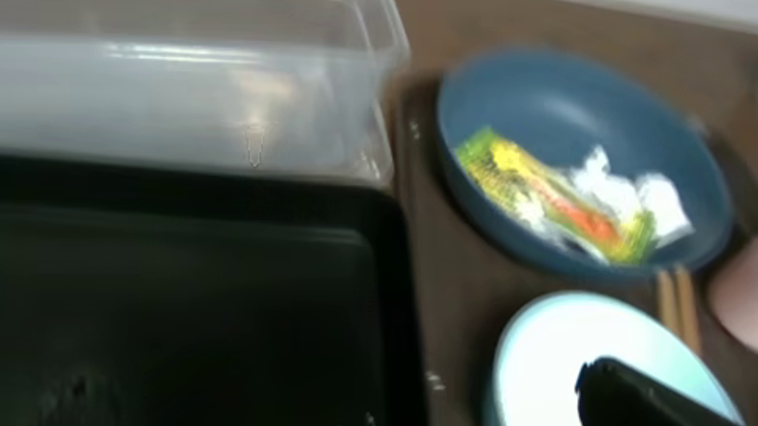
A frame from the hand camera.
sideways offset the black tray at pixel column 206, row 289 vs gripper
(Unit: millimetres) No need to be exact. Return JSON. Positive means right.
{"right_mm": -77}
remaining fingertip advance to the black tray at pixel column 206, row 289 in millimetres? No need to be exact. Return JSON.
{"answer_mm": 166}
